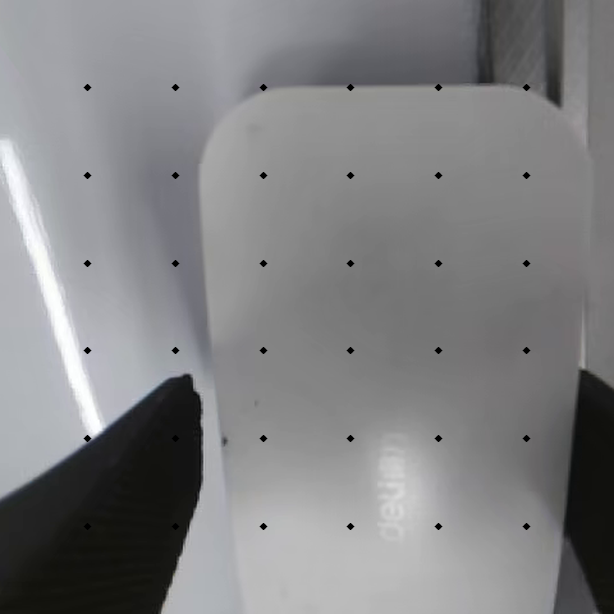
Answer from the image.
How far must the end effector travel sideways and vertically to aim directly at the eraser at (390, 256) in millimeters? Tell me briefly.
Shift 3 mm right and 35 mm up.
